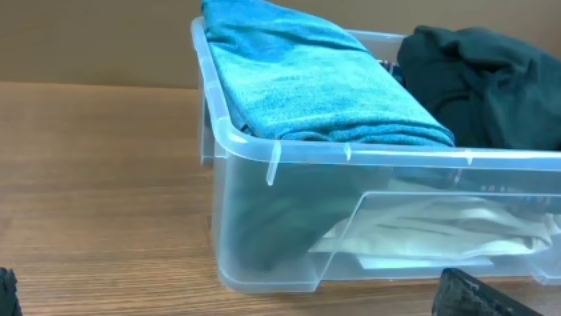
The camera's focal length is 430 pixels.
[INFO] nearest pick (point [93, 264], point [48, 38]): point [93, 264]
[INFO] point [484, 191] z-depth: 31 centimeters
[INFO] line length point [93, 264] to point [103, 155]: 15 centimeters
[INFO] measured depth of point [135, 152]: 45 centimeters
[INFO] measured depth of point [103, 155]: 43 centimeters
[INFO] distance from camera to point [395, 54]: 51 centimeters
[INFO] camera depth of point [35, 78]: 54 centimeters
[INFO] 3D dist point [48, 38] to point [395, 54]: 43 centimeters
